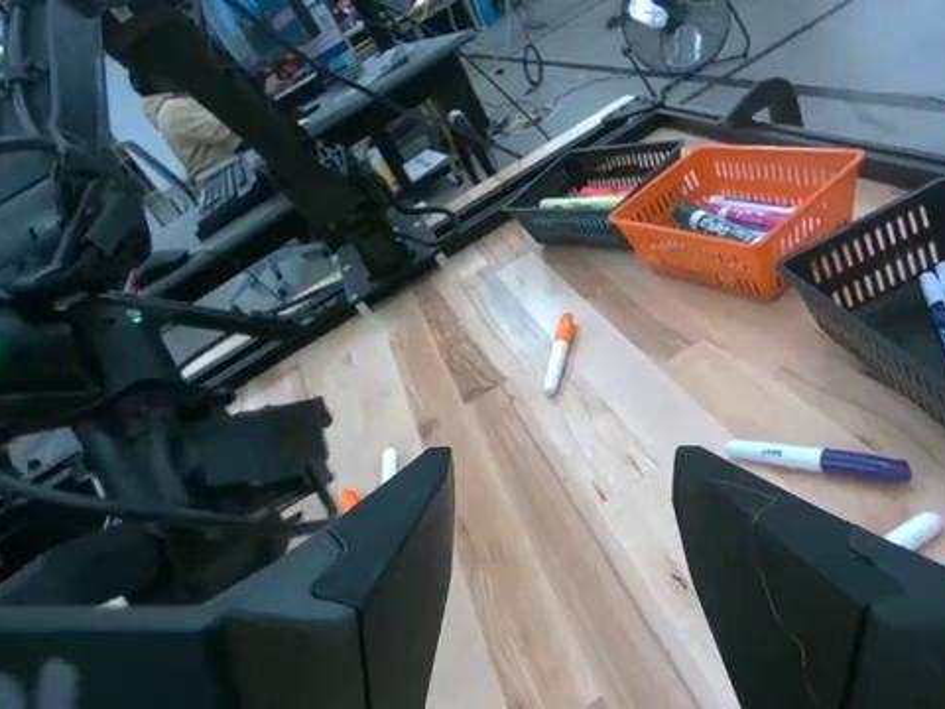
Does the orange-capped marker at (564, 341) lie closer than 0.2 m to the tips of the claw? no
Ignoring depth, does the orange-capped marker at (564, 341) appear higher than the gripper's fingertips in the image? yes
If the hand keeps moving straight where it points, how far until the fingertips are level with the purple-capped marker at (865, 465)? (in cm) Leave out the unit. 16.6
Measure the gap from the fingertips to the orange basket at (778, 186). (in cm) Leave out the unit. 44.8
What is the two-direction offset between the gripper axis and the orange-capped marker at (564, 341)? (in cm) right 3.6, down 10.8
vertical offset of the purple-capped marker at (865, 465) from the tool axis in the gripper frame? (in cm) down 9.7
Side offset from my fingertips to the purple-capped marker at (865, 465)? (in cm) right 16.0
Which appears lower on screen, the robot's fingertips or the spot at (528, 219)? the robot's fingertips
